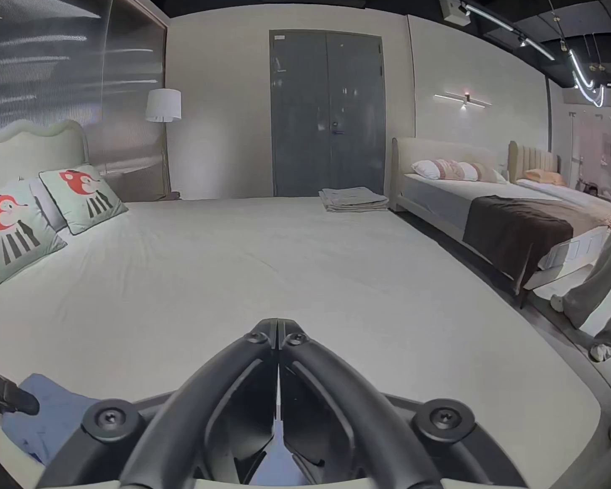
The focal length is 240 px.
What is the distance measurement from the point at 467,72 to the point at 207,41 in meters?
3.692

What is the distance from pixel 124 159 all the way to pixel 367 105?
2.816m

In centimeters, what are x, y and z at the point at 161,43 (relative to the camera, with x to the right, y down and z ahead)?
(-179.4, -253.3, 189.5)

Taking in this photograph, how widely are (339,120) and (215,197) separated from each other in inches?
72.35

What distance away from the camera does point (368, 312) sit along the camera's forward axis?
44.6 centimetres

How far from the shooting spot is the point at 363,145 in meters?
2.772

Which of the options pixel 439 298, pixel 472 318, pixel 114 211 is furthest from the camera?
pixel 114 211

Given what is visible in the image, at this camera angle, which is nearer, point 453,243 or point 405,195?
point 453,243

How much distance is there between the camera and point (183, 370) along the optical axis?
297 millimetres

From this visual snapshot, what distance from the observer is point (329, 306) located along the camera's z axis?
1.526 ft

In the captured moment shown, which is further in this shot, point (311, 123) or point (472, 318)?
point (311, 123)

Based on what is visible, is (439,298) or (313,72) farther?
(313,72)

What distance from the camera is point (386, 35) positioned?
2.188 meters

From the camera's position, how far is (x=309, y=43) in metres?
2.205

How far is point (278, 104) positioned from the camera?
2494mm

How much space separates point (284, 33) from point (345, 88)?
1.047 meters

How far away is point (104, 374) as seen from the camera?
0.246 m

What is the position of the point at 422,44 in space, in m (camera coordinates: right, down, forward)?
(1.697, -2.634, 2.221)

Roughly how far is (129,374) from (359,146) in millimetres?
3033

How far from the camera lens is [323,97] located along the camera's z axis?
2.503 m

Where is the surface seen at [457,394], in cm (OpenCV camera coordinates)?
(22.1, 21.9, 25.8)

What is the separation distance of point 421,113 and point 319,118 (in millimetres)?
1406

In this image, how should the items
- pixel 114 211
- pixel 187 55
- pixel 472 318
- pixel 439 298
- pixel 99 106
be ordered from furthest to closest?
pixel 187 55 → pixel 99 106 → pixel 114 211 → pixel 439 298 → pixel 472 318
